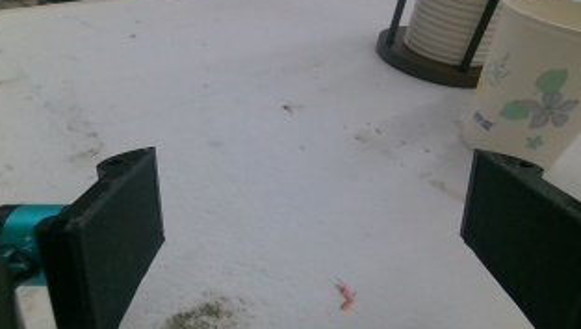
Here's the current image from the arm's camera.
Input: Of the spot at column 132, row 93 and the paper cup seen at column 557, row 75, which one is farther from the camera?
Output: the spot at column 132, row 93
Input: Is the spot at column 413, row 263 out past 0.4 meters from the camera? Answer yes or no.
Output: no
